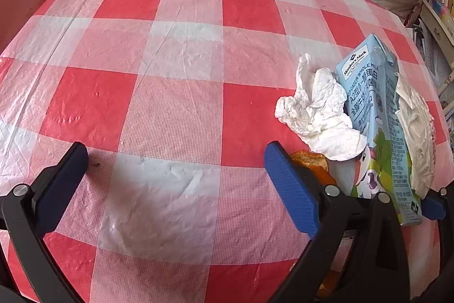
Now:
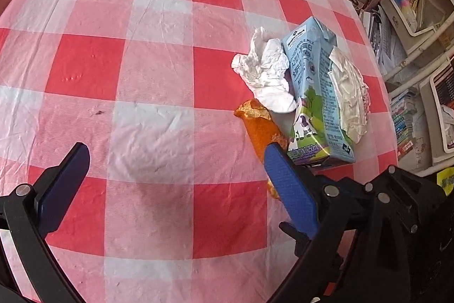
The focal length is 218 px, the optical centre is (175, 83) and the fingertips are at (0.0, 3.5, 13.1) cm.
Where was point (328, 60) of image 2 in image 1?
[393, 90]
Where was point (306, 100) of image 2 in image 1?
[376, 149]
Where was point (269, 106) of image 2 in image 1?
[330, 155]
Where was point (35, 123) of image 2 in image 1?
[25, 168]
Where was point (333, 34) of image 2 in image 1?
[394, 56]
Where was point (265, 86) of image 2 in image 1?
[322, 131]
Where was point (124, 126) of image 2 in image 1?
[126, 186]
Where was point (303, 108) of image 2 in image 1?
[372, 162]
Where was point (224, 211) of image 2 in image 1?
[246, 296]
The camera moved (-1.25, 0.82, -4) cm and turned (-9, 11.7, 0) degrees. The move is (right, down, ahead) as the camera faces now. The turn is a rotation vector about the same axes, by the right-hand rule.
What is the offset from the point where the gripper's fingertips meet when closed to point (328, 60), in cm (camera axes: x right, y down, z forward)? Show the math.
In image 1: (393, 90)
Lens distortion: too large to triangulate
Depth by eye: about 14.6 cm
Right of the camera: about 12.6 cm
Down from the camera: about -1.9 cm
Offset = (right, down, depth) - fingertips = (12.6, -1.9, 14.6) - (0.0, 3.5, 13.1) = (12.6, -5.4, 1.5) cm
Is that point where the fingertips would close? no
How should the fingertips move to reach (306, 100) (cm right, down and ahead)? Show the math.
In image 1: (376, 149)
Lens distortion: too large to triangulate
Depth by eye: about 13.2 cm
Right of the camera: about 9.2 cm
Down from the camera: about 1.2 cm
Offset = (right, down, depth) - fingertips = (9.2, 1.2, 13.2) - (0.0, 3.5, 13.1) = (9.2, -2.3, 0.1) cm
Is that point where the fingertips would close? no
